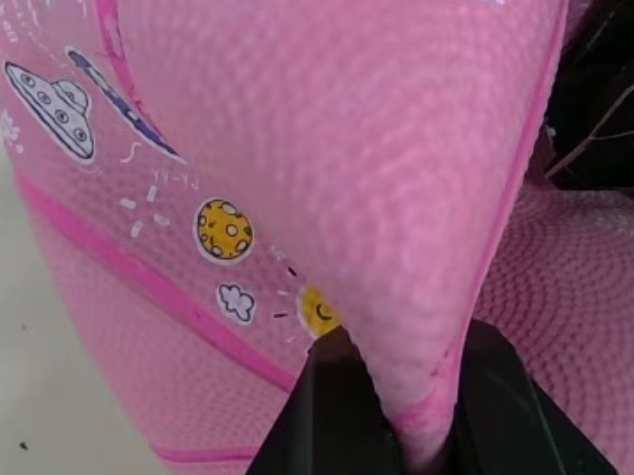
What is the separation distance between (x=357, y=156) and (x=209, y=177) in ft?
0.065

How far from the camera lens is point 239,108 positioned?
0.070 meters

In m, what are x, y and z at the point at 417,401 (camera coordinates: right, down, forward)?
(0.009, 0.015, 0.064)

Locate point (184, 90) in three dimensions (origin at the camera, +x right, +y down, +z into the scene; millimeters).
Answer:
(-14, -16, 76)

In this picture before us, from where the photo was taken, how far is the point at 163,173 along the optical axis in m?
0.118

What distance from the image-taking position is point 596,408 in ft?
0.319

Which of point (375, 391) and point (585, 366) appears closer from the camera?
point (375, 391)

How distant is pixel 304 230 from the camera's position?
0.217ft

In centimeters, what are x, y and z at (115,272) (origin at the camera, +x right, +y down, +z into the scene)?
(-3.9, 0.7, 13.5)

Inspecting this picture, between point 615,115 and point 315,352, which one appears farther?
point 615,115

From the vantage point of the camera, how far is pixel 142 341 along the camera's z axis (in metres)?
0.137

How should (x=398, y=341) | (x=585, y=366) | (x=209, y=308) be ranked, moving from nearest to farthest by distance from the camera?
(x=398, y=341) < (x=585, y=366) < (x=209, y=308)

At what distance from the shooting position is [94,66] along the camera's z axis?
10.9 cm

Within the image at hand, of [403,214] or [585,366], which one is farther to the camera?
[585,366]

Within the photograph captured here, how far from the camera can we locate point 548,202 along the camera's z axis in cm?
12.9

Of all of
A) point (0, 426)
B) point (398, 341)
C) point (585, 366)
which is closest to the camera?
point (398, 341)

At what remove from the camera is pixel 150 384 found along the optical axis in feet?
0.456

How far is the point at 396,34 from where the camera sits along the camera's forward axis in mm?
69

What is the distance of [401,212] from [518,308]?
0.167 ft

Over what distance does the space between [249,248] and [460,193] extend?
54mm

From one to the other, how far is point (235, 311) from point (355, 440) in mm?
61

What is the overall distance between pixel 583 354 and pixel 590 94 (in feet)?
0.155
